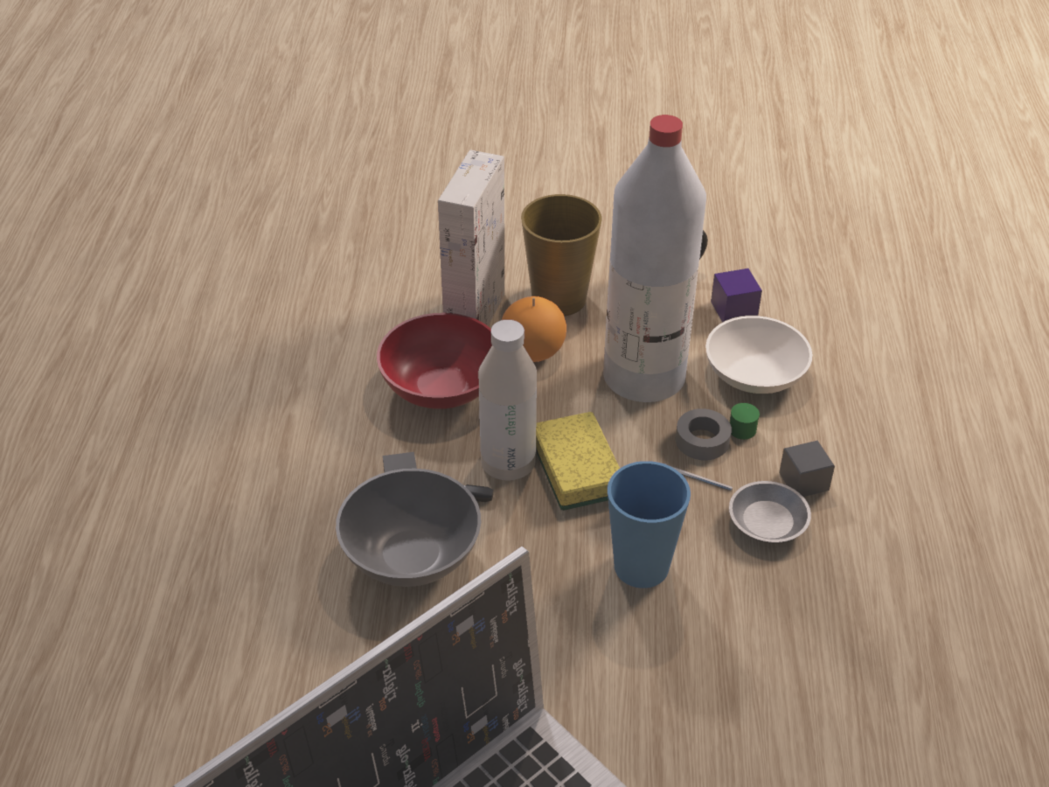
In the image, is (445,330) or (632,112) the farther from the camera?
(632,112)

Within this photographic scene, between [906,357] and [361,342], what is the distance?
593 mm

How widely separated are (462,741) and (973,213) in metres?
0.976

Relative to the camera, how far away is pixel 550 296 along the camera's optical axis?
1520 mm

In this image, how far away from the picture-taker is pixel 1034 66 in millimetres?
1940

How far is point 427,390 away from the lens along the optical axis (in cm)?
144.7

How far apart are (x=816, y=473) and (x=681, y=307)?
0.209 meters

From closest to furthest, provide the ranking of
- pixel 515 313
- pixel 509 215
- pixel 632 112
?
pixel 515 313, pixel 509 215, pixel 632 112

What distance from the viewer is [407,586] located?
1236mm

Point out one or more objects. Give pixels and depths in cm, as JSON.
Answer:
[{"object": "bowl", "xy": [769, 511], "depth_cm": 132.6}]

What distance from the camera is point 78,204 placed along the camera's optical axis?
169.1 cm

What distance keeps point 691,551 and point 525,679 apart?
0.251m

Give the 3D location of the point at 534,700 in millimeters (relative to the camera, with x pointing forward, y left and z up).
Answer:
(1141, -8, -254)

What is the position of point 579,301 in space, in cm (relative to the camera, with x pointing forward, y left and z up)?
(153.4, -6.1, 10.3)

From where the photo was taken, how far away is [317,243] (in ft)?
5.367

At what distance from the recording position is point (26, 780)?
111.8 centimetres

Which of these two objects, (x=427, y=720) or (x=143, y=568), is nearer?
(x=427, y=720)

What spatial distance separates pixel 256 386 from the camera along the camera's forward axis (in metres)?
1.456
